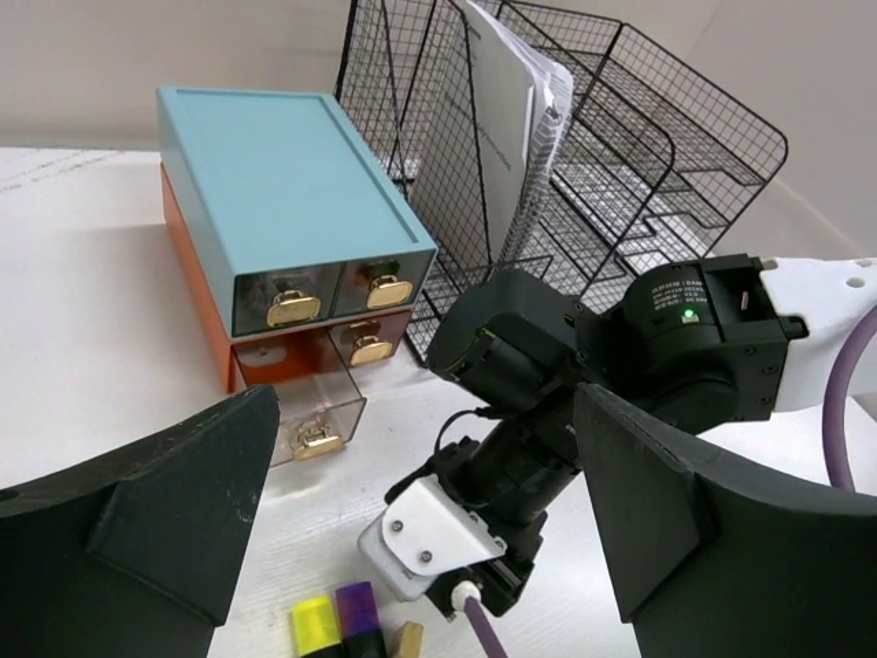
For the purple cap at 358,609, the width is 2.6 centimeters.
